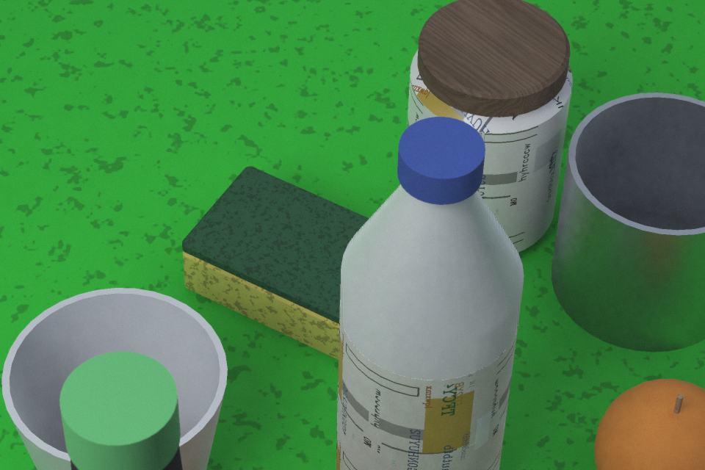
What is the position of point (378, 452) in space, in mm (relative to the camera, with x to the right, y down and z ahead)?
(10, 84, 766)

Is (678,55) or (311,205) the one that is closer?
(311,205)

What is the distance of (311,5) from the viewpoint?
105.2 centimetres

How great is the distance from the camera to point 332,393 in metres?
0.881

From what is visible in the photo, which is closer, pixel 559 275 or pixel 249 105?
pixel 559 275

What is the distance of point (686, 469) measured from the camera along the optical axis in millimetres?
800

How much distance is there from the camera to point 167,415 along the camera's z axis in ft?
1.640

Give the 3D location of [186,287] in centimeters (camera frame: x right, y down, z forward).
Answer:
(-7.7, 2.4, 91.7)

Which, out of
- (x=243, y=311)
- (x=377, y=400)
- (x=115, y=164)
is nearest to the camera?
(x=377, y=400)

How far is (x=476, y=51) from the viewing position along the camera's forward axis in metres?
0.870

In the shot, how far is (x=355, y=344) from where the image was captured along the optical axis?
2.403 ft

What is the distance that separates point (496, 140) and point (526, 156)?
2.0 centimetres

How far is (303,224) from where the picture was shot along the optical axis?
2.967 feet

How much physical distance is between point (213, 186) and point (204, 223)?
0.206 ft

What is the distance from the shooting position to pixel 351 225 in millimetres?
905

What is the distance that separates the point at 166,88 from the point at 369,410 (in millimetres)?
311

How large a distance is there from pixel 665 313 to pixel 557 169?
0.086 meters
